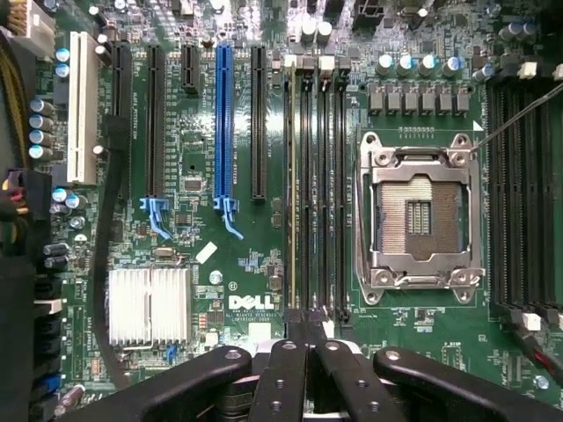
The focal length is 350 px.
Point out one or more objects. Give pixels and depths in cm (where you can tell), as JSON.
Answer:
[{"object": "black cable", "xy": [107, 220]}, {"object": "empty processor socket", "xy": [421, 215], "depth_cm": 20.7}]

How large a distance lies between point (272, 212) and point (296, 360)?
4.57 inches

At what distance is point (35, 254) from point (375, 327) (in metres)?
0.198

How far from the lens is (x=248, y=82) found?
0.210m

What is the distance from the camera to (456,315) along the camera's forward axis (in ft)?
0.681

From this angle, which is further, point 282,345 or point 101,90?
point 101,90

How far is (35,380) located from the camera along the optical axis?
0.189 metres

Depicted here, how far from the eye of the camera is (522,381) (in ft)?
0.681

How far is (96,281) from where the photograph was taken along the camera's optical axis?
0.652 ft

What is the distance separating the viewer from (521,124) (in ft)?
0.690

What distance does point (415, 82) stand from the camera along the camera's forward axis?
211 mm

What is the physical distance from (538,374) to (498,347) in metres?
0.030

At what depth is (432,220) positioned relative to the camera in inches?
8.10

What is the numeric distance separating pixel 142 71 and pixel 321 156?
0.120 metres

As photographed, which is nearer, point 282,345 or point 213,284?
point 282,345

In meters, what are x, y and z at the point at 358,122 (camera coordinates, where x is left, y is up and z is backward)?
(-0.047, 0.056, -0.209)

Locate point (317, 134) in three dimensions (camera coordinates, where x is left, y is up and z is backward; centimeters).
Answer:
(-2.2, 4.8, -20.7)
